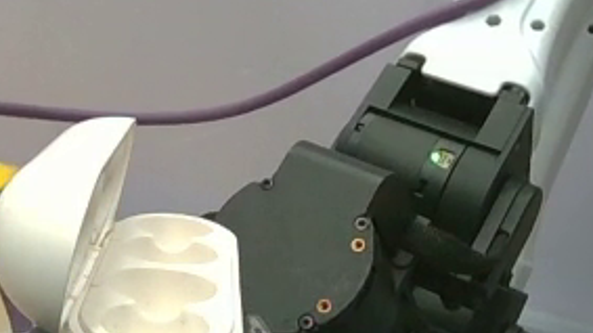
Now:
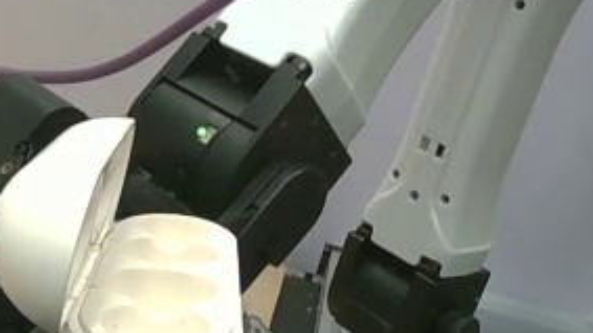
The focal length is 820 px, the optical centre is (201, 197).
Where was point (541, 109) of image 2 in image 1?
[580, 124]
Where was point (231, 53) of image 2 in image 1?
moved
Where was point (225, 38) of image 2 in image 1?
moved
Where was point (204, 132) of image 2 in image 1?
moved
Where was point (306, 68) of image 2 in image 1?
moved
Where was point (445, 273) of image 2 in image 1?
moved
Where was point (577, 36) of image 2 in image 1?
out of view
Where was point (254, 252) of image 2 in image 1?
moved
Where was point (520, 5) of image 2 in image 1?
moved
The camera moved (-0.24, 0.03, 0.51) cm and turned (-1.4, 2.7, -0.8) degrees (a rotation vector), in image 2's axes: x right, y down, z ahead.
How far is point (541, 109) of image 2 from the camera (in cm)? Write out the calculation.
Same point in image 1: (580, 124)
Lens distortion: small
Corrected for the turn = (580, 124) rotated by (1.4, -2.7, 0.8) degrees = (536, 110)
Disparity in x = 536 - 541 = -5 px, too small to triangulate
Depth ≈ 73.0 cm
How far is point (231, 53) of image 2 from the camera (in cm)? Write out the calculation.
Same point in image 1: it moved, so can't triangulate
Depth ≈ 32.3 cm
